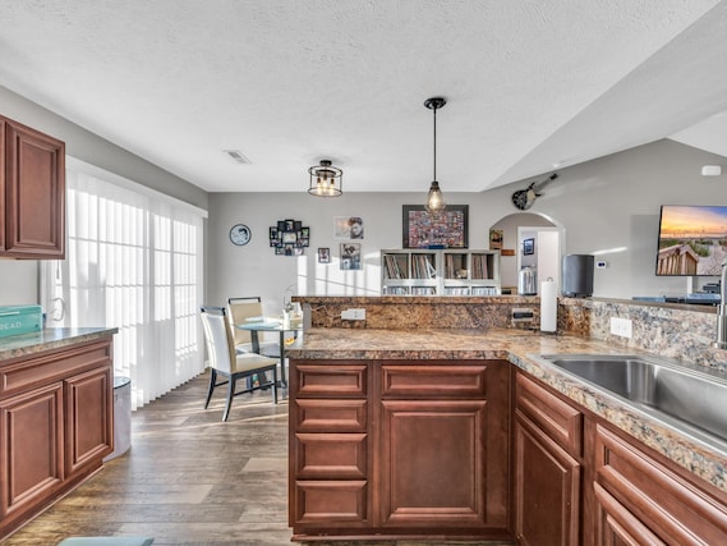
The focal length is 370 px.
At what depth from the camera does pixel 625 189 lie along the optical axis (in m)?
4.80

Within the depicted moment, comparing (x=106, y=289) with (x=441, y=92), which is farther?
(x=106, y=289)

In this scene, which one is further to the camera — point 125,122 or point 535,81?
point 125,122

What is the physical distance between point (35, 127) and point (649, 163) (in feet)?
20.7

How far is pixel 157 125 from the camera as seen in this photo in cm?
276

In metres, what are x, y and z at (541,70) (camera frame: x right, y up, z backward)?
(0.96, 1.09, -1.97)

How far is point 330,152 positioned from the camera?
11.2 feet

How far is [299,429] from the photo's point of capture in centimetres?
164

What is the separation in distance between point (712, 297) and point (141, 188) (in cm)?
637

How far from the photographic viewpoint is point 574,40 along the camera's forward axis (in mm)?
1704

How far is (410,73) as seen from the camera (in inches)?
78.8

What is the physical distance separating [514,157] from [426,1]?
2.29m

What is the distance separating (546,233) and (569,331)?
20.2 ft

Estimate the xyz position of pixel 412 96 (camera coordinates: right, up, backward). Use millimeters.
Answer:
(302, 1086, -2271)

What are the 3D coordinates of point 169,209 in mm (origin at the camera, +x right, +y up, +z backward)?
(-2101, 692, -4063)

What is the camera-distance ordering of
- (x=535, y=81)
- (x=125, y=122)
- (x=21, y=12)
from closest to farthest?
(x=21, y=12), (x=535, y=81), (x=125, y=122)

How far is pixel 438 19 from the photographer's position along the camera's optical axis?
5.18 feet

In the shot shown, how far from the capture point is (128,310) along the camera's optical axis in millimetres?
3368

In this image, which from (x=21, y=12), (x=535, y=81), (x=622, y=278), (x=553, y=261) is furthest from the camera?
(x=553, y=261)

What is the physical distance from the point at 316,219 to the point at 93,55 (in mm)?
3302

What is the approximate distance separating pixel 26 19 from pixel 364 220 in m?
3.75

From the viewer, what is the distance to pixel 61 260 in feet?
7.82

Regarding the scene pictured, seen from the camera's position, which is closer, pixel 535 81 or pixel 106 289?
pixel 535 81
